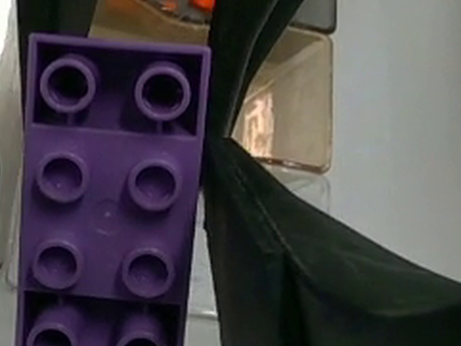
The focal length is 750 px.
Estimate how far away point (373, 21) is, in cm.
51.1
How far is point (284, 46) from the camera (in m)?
0.445
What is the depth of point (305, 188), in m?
0.454
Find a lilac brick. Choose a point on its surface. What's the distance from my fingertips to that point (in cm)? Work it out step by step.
Where the fingertips would meet: pixel (96, 153), depth ≈ 14.9 cm
Lilac brick: pixel (113, 108), depth ≈ 13.3 cm
Forward = object depth - fingertip depth = 13.3 - 14.9 = -1.6 cm
Right of the fingertips ≈ 0.4 cm
Down from the fingertips ≈ -1.0 cm
Total distance = √(forward² + right² + down²) = √((-1.6)² + 0.4² + (-1.0)²) = 1.9 cm
